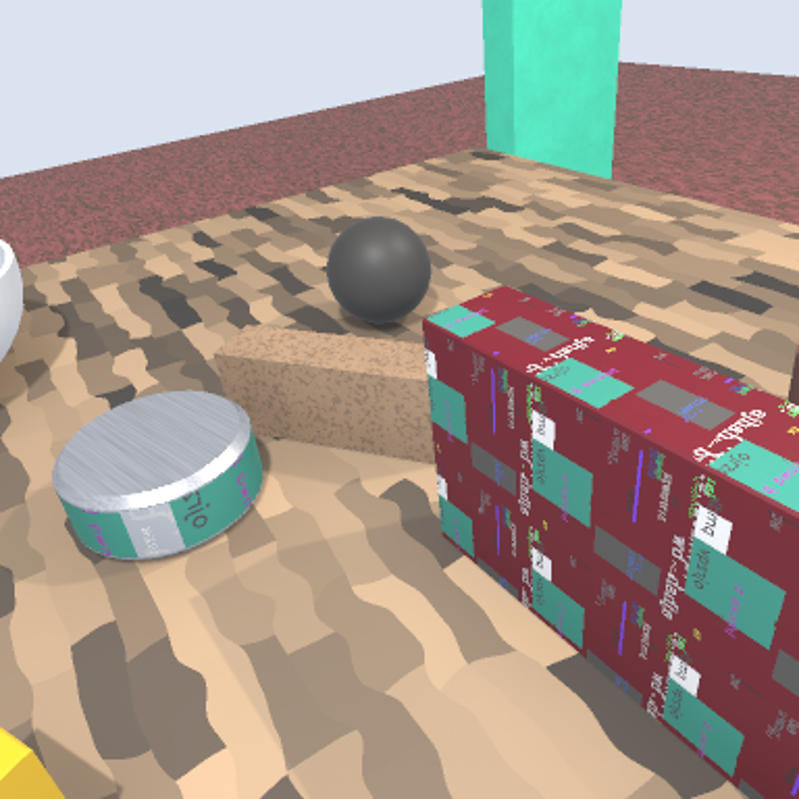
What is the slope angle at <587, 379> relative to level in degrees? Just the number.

0

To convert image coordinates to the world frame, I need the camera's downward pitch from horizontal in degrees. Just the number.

33

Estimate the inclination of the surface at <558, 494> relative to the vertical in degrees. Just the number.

0

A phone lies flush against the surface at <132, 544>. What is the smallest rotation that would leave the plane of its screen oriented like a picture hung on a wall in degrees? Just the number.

0

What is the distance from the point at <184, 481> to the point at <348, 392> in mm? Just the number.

84

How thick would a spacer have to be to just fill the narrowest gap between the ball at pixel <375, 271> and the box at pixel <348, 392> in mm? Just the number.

76

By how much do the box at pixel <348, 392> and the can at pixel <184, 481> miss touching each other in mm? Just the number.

12

